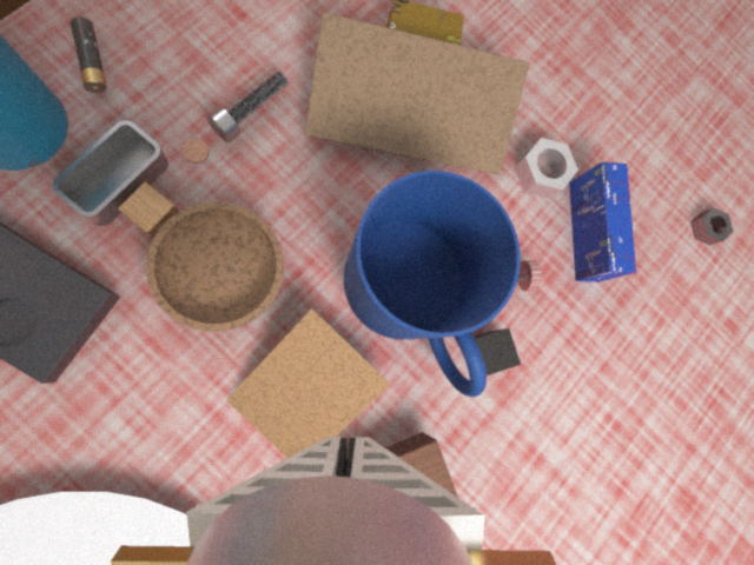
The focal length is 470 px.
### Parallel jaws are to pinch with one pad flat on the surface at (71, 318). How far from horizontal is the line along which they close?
90 degrees

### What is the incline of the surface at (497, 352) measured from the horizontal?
0 degrees

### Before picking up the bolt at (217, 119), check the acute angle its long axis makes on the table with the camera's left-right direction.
46 degrees

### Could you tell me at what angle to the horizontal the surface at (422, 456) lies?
0 degrees

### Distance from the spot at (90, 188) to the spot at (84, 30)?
0.11 m

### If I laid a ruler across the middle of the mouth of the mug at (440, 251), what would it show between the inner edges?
0.09 m

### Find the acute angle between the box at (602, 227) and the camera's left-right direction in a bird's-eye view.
90 degrees

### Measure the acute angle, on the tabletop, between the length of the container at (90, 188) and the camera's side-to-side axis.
51 degrees

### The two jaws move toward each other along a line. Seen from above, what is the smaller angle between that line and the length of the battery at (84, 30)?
74 degrees

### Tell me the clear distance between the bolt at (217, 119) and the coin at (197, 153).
0.01 m

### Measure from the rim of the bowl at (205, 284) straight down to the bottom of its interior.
0.02 m

